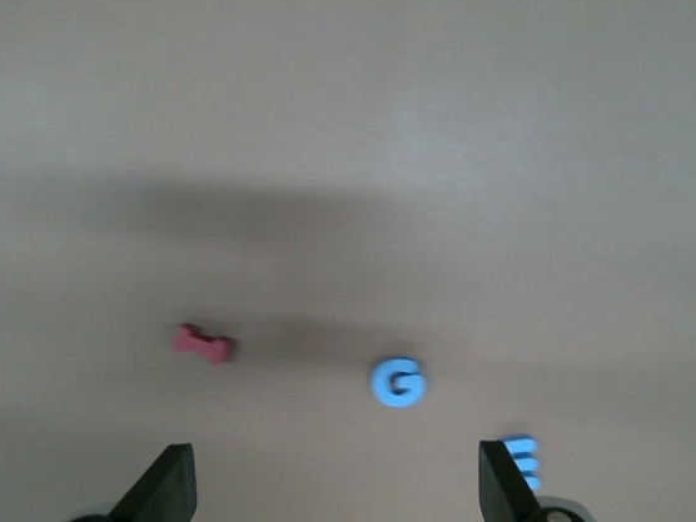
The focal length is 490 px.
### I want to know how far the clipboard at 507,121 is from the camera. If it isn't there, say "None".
None

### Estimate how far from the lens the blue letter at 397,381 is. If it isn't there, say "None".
30 centimeters

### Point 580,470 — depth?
31 centimeters

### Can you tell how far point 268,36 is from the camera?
28 centimeters

